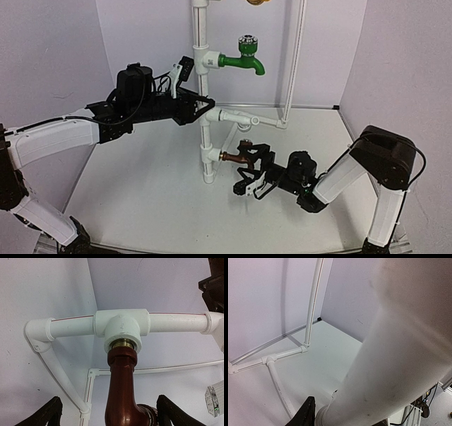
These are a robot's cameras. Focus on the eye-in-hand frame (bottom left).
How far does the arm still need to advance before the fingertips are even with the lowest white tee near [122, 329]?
Approx. 4.3 cm.
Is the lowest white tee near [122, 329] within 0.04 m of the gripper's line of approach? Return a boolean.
False
